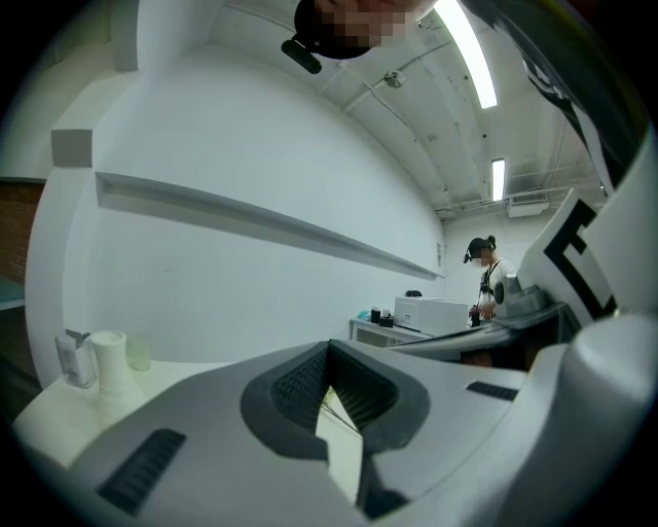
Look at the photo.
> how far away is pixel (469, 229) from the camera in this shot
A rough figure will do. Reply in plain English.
That's 3.4 m.
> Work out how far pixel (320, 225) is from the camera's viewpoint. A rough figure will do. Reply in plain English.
Around 1.1 m.
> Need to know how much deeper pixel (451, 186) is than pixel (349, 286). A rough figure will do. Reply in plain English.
Roughly 1.2 m.
